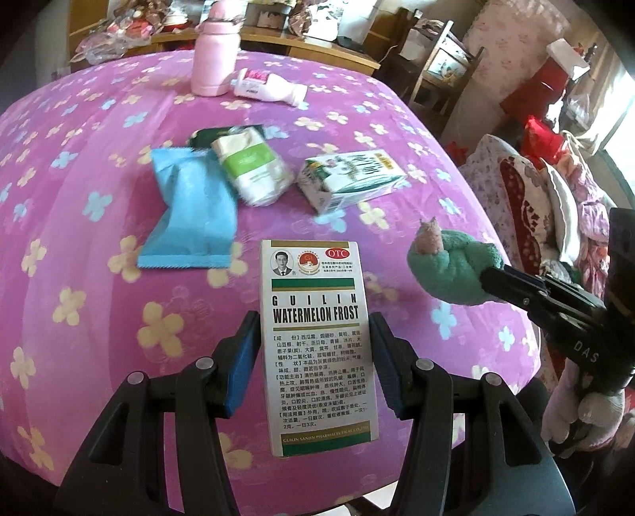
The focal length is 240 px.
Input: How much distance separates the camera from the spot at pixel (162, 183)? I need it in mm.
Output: About 170 mm.
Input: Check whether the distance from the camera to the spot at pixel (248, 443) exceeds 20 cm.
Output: no
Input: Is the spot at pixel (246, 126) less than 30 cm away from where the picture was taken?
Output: yes
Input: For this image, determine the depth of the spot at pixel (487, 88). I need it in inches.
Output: Looks like 39.9 in.
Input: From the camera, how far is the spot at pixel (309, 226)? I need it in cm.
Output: Maybe 22.2 cm.
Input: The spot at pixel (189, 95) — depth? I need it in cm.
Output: About 28.8 cm from the camera.
